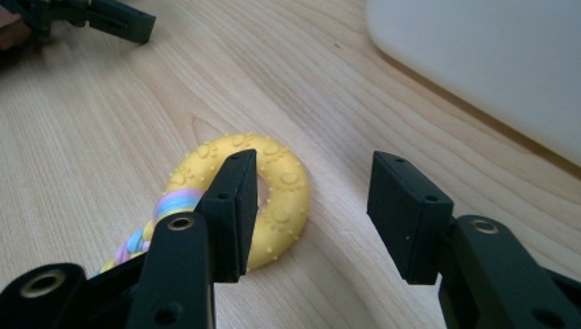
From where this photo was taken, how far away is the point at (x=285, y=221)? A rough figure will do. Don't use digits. Thirteen centimetres
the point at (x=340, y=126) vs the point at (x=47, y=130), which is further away The point at (x=47, y=130)
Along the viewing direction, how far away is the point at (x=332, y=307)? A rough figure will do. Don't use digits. Twelve centimetres
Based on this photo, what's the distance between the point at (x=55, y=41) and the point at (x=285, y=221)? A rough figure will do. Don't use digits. Twenty-seven centimetres
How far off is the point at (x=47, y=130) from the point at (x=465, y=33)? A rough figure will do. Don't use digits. Twenty-five centimetres
